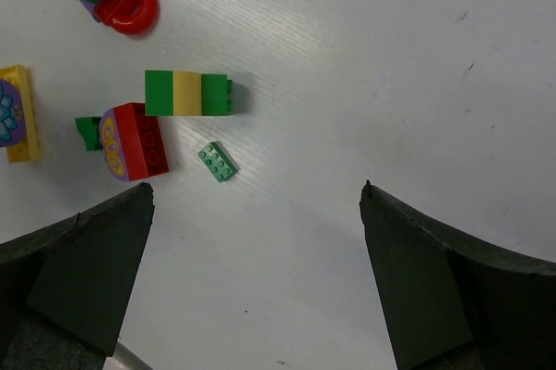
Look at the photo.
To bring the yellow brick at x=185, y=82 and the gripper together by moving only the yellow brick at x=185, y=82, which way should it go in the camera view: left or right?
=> right
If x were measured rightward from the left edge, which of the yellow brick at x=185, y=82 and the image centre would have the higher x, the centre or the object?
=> the centre
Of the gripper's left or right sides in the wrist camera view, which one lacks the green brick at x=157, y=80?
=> right
